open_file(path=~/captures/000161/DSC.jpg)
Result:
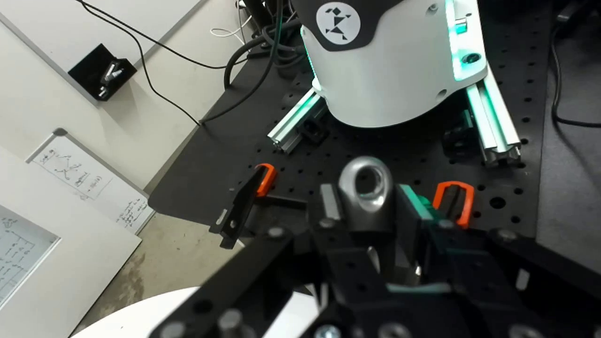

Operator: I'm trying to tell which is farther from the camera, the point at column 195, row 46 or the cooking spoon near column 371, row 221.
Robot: The point at column 195, row 46.
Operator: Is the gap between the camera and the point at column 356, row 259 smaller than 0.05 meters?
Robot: No.
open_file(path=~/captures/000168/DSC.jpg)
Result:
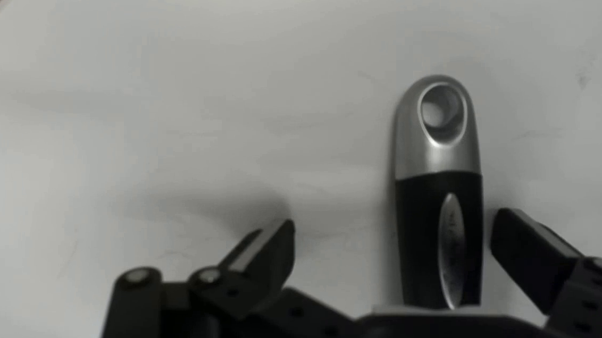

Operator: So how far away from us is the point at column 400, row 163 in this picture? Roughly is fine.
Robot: Approx. 0.14 meters.
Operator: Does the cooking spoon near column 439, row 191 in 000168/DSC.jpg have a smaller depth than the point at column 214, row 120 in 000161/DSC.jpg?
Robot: Yes.
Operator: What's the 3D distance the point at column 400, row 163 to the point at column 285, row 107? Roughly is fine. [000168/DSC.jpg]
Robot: Approx. 0.04 meters.
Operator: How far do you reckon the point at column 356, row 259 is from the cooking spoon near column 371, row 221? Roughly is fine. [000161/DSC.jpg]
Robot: Approx. 0.06 meters.
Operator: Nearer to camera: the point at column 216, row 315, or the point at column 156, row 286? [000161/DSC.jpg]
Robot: The point at column 216, row 315.
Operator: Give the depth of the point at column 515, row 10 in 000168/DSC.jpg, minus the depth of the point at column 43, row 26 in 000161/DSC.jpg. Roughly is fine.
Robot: -1.12 meters.
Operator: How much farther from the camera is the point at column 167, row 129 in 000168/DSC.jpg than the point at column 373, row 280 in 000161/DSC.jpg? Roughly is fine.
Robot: 0.04 meters.
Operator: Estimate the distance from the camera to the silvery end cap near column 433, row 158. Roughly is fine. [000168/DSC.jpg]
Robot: Approx. 0.13 meters.
